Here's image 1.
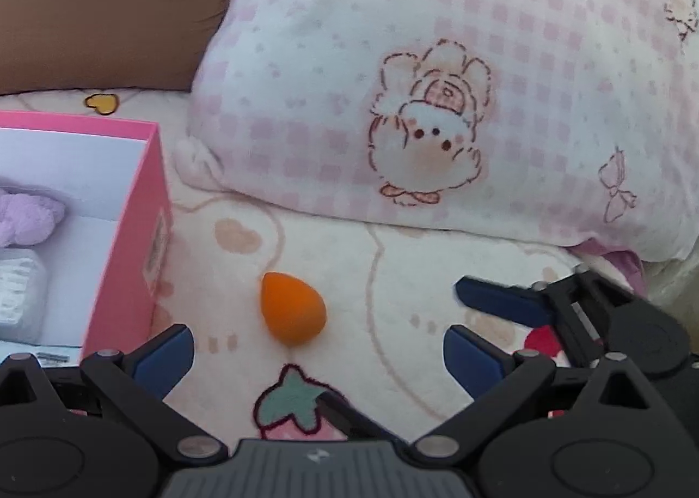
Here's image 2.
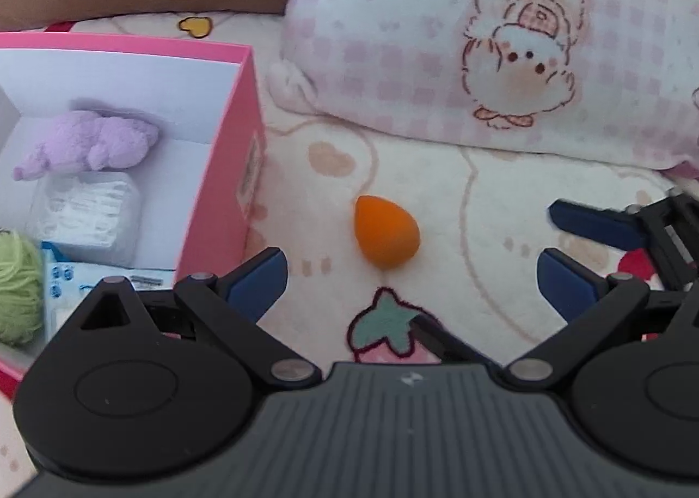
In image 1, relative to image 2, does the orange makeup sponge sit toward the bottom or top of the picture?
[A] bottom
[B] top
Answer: A
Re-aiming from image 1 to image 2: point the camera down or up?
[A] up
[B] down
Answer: B
